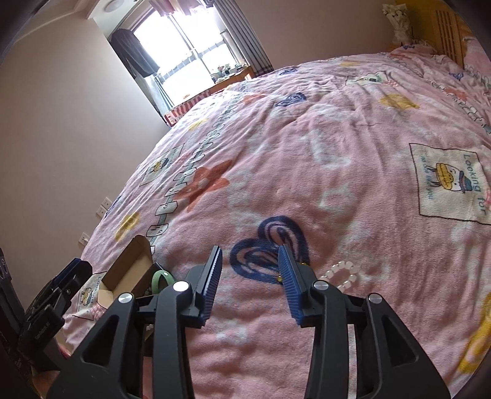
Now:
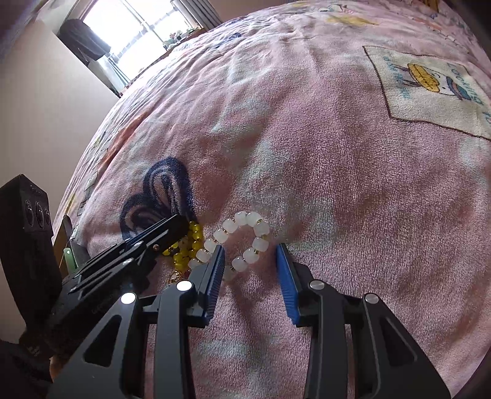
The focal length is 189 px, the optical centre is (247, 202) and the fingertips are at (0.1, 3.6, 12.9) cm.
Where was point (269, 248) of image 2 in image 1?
[356, 280]
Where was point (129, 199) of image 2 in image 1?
[242, 241]
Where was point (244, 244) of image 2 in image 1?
[342, 278]
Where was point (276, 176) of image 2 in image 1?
[362, 243]
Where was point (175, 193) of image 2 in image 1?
[293, 243]
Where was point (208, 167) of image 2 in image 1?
[319, 231]
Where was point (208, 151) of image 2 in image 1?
[318, 220]
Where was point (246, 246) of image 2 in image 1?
[344, 280]
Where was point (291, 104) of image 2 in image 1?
[370, 200]
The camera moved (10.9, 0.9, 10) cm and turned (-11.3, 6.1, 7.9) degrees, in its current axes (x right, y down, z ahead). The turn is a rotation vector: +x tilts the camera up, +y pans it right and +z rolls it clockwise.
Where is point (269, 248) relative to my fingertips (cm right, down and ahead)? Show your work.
In image 1: (356, 280)
Lens distortion: too large to triangulate
Depth by eye ≈ 11.2 cm
Right of the camera = (x - centre x) · depth / focal length = (269 - 247) · 11.2 / 189 = 1.3 cm
Down from the camera = (y - centre y) · depth / focal length = (248 - 202) · 11.2 / 189 = 2.7 cm
Offset = (right, down, depth) - fingertips = (1.3, 2.7, 11.2) - (0.1, 3.6, 12.9) = (1.2, -0.9, -1.7) cm
Between the fingers? maybe
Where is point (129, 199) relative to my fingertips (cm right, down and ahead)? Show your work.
In image 1: (242, 241)
Lens distortion: too large to triangulate
Depth by eye ≈ 19.6 cm
Right of the camera ≈ -14.2 cm
Down from the camera ≈ -0.3 cm
Offset = (right, down, depth) - fingertips = (-14.2, -0.3, 19.6) - (0.1, 3.6, 12.9) = (-14.3, -3.9, 6.7) cm
Between the fingers? no
